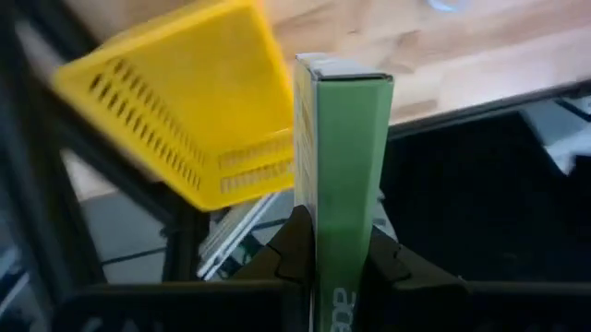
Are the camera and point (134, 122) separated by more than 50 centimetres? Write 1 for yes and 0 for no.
0
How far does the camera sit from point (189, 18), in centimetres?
16.2 centimetres
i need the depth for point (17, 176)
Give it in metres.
0.133 metres
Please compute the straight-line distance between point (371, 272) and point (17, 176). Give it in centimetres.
15.8 centimetres
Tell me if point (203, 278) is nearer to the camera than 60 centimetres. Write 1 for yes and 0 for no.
1
